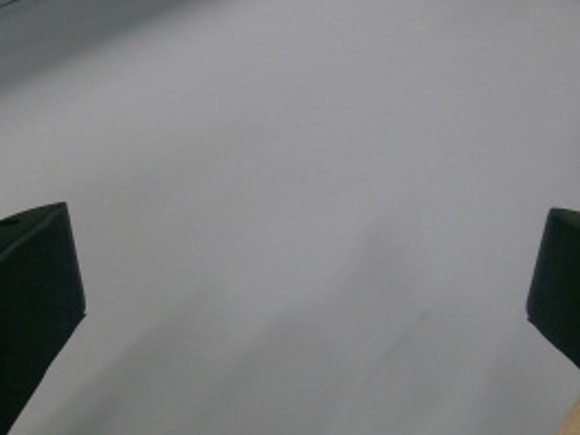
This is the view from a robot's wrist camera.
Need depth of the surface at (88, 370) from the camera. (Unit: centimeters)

I'd estimate 11.8 cm.

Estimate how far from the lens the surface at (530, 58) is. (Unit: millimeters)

Depth: 215 mm.

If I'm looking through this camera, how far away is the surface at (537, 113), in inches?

Looks like 7.7 in.

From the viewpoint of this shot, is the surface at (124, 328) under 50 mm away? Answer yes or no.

no

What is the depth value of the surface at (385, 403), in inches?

About 4.9 in from the camera.

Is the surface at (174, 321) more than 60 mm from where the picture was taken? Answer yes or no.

yes

